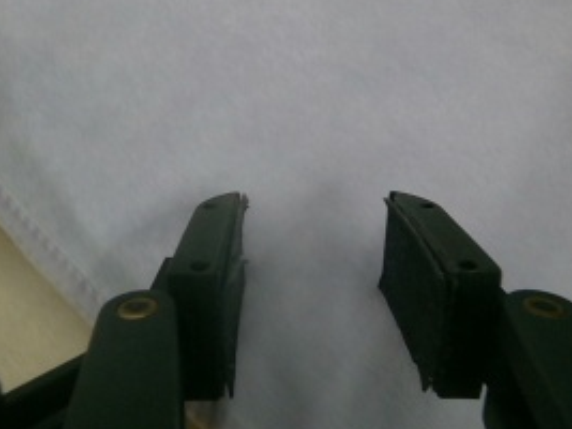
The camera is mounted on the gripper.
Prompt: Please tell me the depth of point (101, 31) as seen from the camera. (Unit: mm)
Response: 136 mm

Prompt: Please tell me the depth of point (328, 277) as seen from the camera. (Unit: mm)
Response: 128 mm

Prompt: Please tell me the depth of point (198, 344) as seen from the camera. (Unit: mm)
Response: 76 mm

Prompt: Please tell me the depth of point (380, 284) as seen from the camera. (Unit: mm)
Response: 125 mm

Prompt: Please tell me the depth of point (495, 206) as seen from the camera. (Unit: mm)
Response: 167 mm

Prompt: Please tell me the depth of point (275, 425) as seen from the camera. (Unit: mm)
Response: 104 mm

